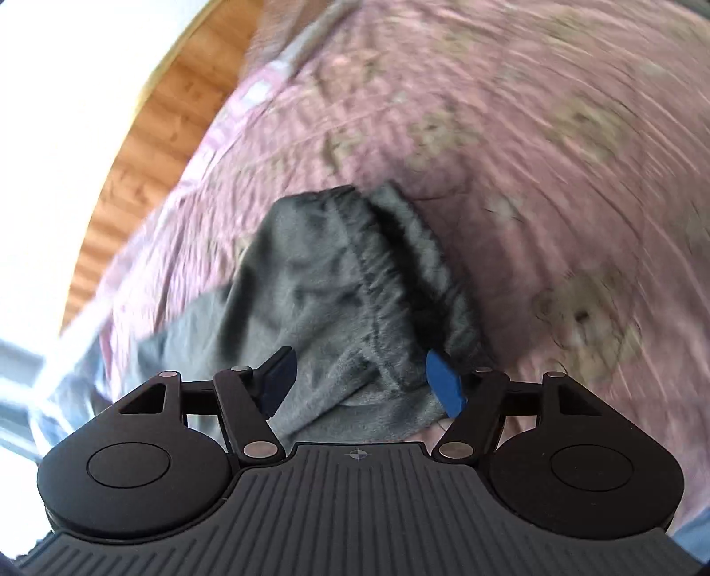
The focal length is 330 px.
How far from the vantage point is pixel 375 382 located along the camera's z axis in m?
0.17

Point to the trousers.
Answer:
(337, 284)

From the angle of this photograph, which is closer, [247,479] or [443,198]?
[247,479]

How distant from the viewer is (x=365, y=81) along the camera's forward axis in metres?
0.31

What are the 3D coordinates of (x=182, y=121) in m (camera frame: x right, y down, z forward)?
(-0.334, -0.314, 0.485)

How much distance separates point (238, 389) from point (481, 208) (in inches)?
6.48

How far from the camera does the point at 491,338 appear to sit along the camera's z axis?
156mm

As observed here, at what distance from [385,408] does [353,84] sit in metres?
0.33

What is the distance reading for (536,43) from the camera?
18.3 cm

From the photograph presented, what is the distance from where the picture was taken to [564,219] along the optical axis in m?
0.15

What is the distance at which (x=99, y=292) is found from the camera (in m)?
0.64

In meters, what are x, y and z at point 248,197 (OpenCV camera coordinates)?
(-0.143, -0.118, 0.386)

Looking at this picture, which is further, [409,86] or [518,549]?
[409,86]

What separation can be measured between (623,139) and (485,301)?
0.13 meters

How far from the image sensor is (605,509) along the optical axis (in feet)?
0.12

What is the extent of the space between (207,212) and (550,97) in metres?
0.49

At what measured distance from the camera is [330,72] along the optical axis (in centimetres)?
37.1
